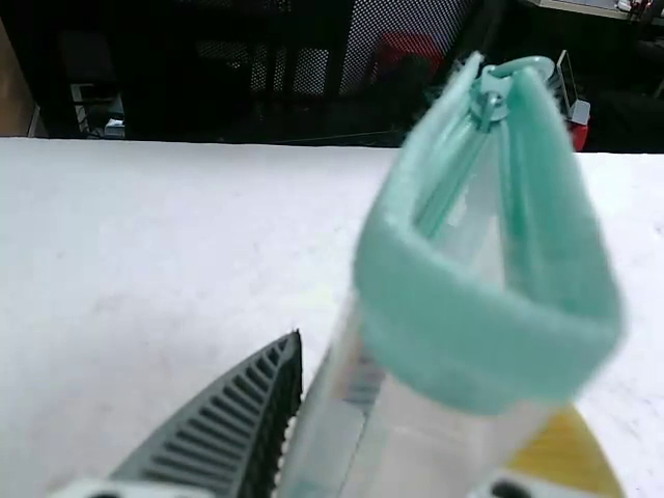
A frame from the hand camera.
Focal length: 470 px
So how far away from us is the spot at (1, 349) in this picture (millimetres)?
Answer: 263 mm
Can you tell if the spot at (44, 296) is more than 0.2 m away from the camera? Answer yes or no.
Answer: yes
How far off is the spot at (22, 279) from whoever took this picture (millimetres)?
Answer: 300 mm
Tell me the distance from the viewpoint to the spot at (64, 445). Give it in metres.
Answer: 0.231 m
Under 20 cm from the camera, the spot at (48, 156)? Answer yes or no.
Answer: no
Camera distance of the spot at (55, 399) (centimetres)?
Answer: 24.8 cm
